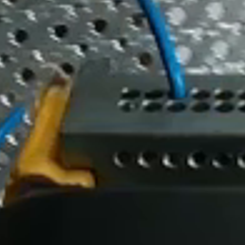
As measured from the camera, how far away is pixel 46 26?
397 millimetres

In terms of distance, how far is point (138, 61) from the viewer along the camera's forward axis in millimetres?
396

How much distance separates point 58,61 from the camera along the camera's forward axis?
1.311 ft

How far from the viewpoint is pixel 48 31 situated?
398mm

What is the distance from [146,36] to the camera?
0.40m

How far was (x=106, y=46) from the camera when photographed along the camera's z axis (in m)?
0.40

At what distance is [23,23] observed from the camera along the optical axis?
397 millimetres

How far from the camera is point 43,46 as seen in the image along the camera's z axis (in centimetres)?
39.8

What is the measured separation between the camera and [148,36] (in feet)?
1.30
